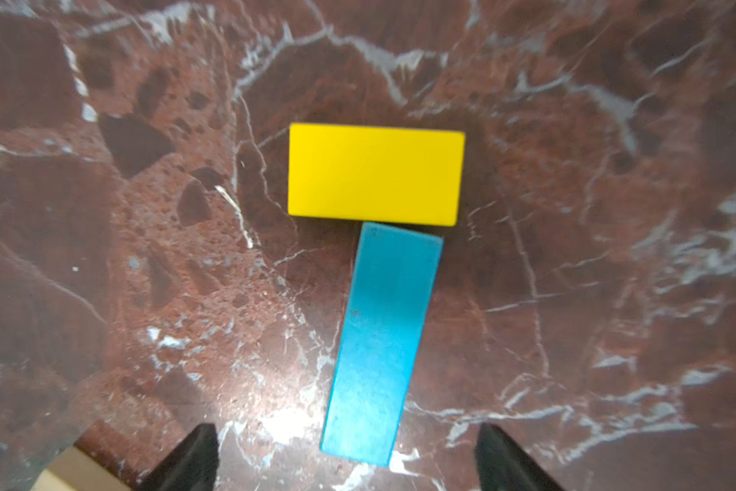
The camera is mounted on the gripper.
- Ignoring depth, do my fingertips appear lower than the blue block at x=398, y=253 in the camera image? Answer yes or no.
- Yes
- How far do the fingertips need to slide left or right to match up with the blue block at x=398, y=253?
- Right: 1.8 cm
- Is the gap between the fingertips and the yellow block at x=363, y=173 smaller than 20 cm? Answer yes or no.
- Yes
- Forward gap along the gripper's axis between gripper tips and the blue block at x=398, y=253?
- Around 4.2 cm
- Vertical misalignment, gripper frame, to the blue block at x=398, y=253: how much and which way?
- Up: 3.5 cm
